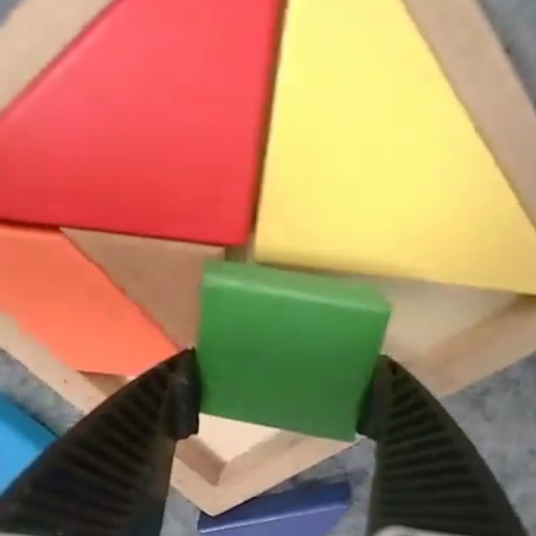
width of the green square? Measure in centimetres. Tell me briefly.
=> The width of the green square is 3.6 centimeters.
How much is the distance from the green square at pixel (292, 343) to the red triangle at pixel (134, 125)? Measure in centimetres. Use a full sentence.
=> Going straight from the green square to the red triangle covers 5.3 centimeters.
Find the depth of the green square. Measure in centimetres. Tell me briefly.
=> The green square sits 11.3 centimeters from the camera.
